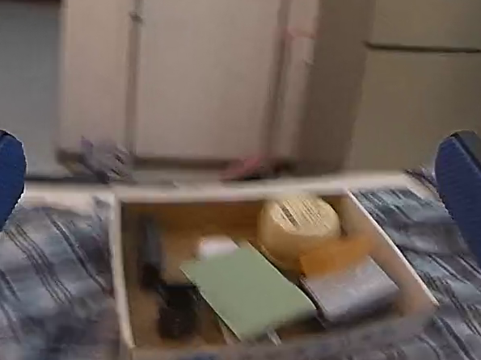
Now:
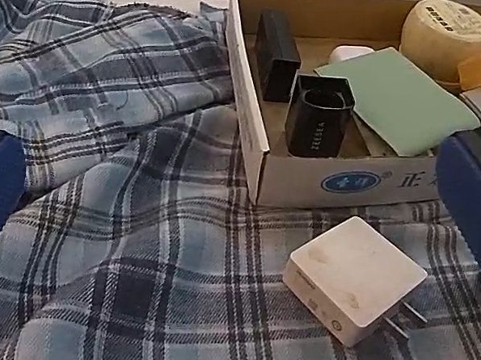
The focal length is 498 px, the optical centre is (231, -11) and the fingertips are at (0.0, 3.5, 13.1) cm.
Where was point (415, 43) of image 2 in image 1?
[267, 238]
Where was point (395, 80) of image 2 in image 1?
[245, 275]
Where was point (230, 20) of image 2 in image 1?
[113, 229]
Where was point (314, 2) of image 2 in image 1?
[183, 208]
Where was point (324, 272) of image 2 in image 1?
out of view
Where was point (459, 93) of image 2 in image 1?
[300, 282]
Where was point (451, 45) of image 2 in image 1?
[297, 241]
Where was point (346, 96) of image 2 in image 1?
[198, 297]
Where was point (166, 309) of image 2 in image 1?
out of view
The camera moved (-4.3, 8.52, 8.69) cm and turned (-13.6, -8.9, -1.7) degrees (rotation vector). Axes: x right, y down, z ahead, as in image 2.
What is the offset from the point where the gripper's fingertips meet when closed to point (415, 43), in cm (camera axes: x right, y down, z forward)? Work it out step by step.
Match in image 1: (267, 238)
Lens distortion: too large to triangulate
Depth ≈ 35.5 cm
Right of the camera ≈ 13.8 cm
Down from the camera ≈ 4.1 cm
From the fingertips = (right, down, depth) − fingertips = (13.8, 4.1, 35.5) − (0.0, 3.5, 13.1) = (13.8, 0.6, 22.4) cm
Between the fingers? no
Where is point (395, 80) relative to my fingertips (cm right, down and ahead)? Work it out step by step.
Match in image 1: (245, 275)
Lens distortion: too large to triangulate
Depth ≈ 31.5 cm
Right of the camera ≈ 11.0 cm
Down from the camera ≈ 6.0 cm
From the fingertips = (right, down, depth) − fingertips = (11.0, 6.0, 31.5) − (0.0, 3.5, 13.1) = (11.0, 2.5, 18.4) cm
Between the fingers? no
